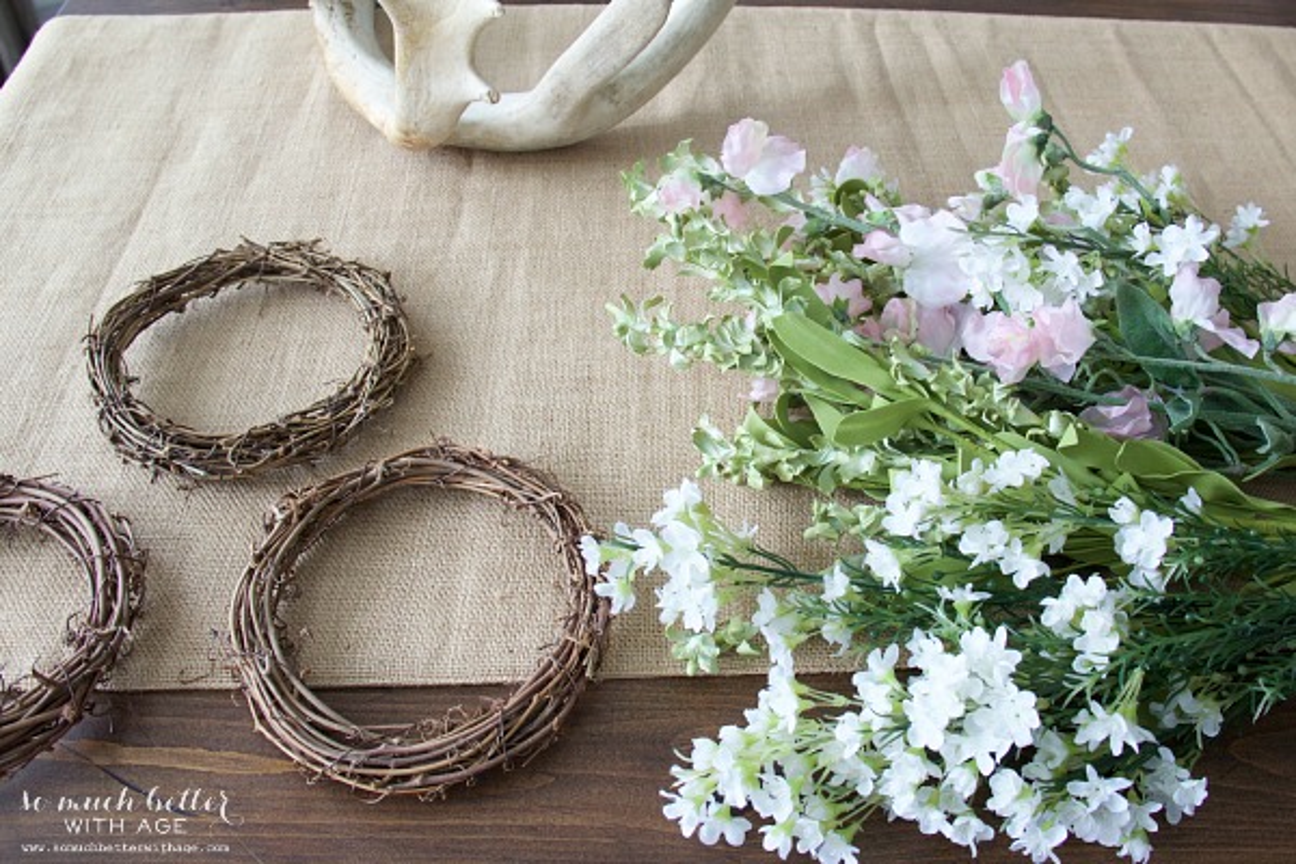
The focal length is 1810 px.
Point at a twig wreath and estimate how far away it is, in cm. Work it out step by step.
Position in the image: (454, 731)
Edge pixels: (251, 700), (584, 567)
Size in pixels = √((584 − 251)² + (700 − 567)²) = 359 px
Actual size ≈ 15.4 cm
Distance from the camera = focal length × actual size / size in pixels = 1810 × 15.4 / 359 = 77.6 cm
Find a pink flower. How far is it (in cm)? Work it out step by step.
Position in the image: (936, 260)
Edge pixels: (936, 212), (938, 307)
Size in pixels = √((938 − 936)² + (307 − 212)²) = 95 px
Actual size ≈ 4.0 cm
Distance from the camera = focal length × actual size / size in pixels = 1810 × 4.0 / 95 = 76.2 cm
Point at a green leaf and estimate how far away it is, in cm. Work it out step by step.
Position in the image: (832, 355)
Edge pixels: (772, 322), (906, 394)
Size in pixels = √((906 − 772)² + (394 − 322)²) = 152 px
Actual size ≈ 6.4 cm
Distance from the camera = focal length × actual size / size in pixels = 1810 × 6.4 / 152 = 76.2 cm
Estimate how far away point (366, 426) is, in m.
0.898
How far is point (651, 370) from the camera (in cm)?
93.2
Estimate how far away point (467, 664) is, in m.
0.801
